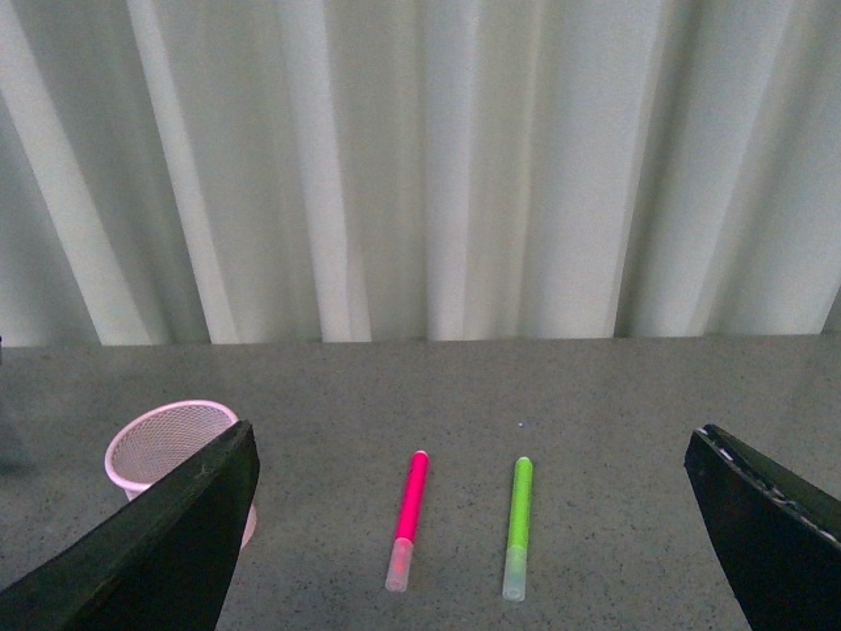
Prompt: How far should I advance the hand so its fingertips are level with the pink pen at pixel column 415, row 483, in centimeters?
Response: 24.6 centimeters.

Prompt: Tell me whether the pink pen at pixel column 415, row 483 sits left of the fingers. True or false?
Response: true

